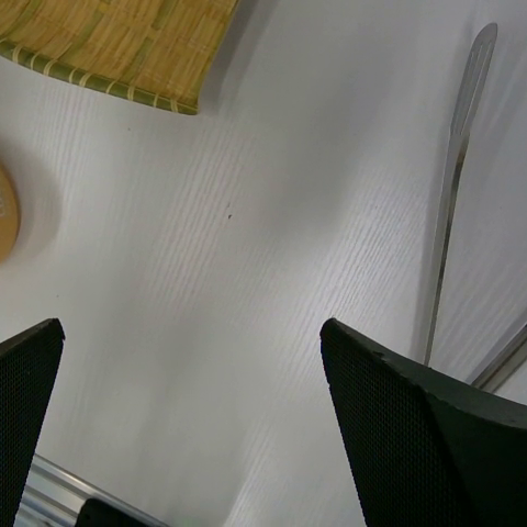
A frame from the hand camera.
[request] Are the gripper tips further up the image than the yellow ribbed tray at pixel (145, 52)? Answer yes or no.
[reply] No.
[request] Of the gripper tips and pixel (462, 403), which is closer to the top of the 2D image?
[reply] The gripper tips.
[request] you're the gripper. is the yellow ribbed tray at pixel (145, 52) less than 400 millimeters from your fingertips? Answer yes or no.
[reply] Yes.
